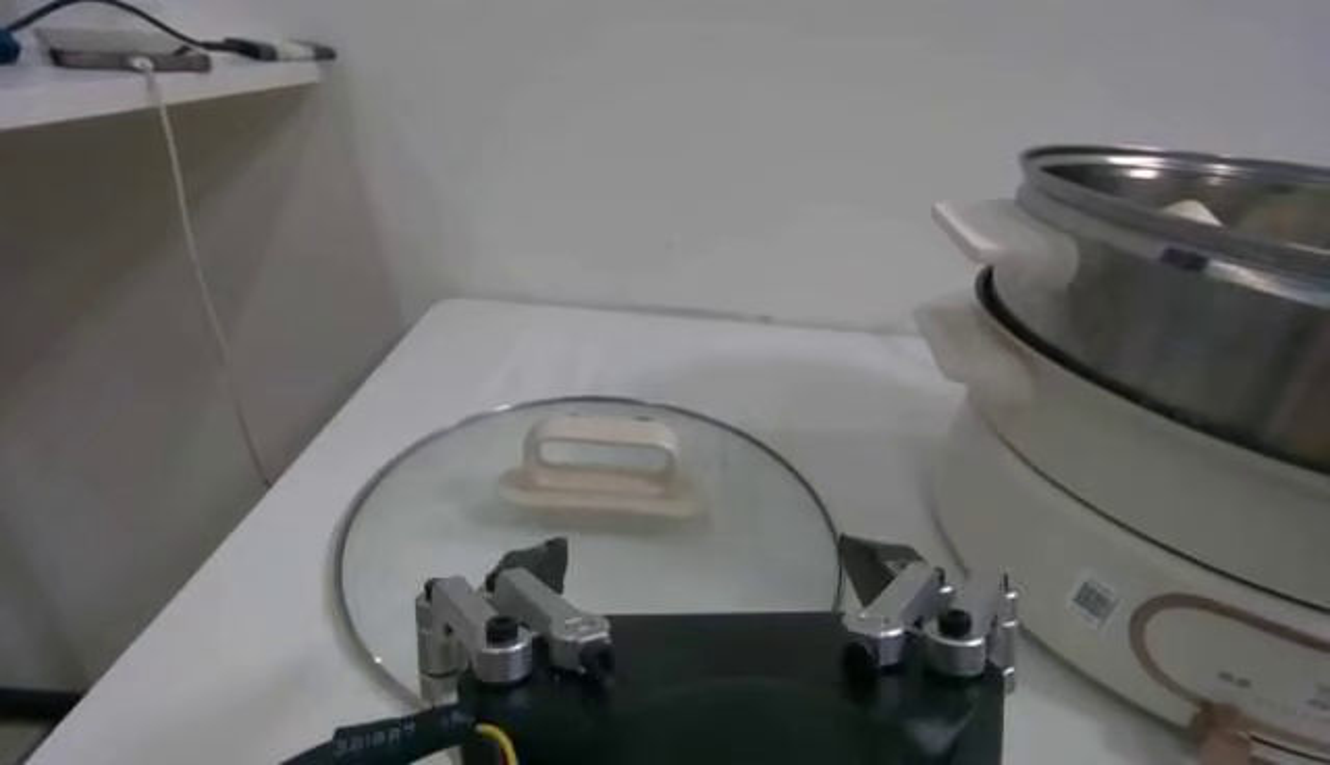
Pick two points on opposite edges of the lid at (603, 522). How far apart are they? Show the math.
Physical span: about 28.5 cm
Opposite edges: (333, 583), (803, 478)
Span in the image = sqrt((803 - 333)^2 + (583 - 478)^2) = 482 px
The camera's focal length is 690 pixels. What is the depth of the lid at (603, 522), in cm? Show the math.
Distance from the camera = focal length * physical span / span in the image = 690 * 28.5 / 482 = 40.8 cm
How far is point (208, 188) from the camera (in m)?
0.656
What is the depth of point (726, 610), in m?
0.354
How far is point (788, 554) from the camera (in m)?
0.392
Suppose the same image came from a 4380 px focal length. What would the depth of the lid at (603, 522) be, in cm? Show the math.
Distance from the camera = focal length * physical span / span in the image = 4380 * 28.5 / 482 = 259.0 cm
